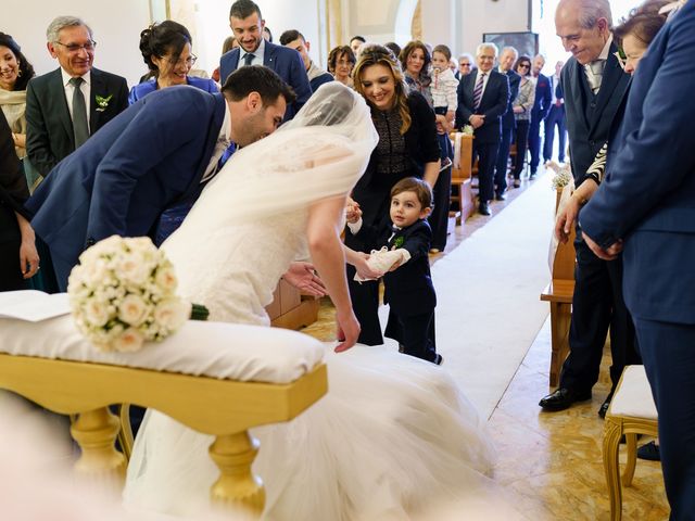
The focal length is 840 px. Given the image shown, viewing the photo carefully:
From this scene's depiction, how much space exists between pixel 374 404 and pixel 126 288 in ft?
3.85

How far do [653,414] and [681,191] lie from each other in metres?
0.77

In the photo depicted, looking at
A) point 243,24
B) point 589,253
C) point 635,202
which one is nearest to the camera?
point 635,202

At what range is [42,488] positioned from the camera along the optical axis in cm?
106

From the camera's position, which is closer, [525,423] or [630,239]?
[630,239]

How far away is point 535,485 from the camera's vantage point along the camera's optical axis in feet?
10.4

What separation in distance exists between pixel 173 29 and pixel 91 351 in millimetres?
2645

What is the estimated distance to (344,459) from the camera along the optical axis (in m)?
2.15

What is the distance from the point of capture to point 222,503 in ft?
4.42

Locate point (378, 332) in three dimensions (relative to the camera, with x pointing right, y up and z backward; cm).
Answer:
(16, -37, -435)

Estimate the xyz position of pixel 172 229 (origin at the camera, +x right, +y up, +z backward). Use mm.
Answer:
(-748, 132, -3588)

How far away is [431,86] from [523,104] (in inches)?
138

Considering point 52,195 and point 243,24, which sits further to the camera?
point 243,24

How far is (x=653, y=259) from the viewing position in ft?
7.40

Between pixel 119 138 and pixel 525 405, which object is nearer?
pixel 119 138

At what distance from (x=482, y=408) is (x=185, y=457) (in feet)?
7.00

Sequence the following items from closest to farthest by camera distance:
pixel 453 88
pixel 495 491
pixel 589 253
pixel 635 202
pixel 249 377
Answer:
pixel 249 377 < pixel 635 202 < pixel 495 491 < pixel 589 253 < pixel 453 88

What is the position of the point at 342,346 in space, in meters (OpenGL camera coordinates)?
(-0.02, -0.27, -2.63)

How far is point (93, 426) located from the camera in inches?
58.6

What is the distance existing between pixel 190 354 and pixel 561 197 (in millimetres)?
3635

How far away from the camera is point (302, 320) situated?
5352 mm

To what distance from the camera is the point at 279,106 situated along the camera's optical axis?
109 inches

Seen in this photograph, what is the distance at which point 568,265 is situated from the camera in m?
4.25
